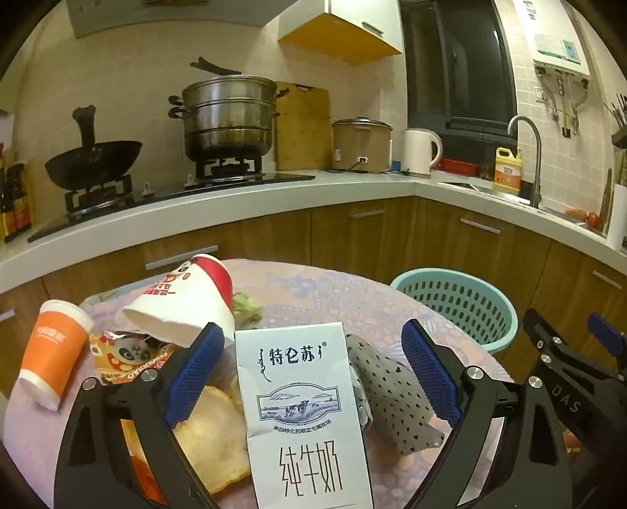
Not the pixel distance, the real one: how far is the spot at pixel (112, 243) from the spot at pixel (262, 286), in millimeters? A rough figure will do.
265 millimetres
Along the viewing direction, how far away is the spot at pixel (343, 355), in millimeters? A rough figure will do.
109 millimetres
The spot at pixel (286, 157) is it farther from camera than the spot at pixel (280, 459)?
yes
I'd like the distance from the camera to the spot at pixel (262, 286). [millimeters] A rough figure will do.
325 millimetres
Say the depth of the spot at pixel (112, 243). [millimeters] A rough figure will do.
288 millimetres
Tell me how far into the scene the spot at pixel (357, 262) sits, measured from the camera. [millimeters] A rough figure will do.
722 millimetres
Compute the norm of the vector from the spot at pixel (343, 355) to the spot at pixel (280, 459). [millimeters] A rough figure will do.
60 millimetres
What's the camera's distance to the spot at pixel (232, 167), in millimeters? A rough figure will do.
669 millimetres
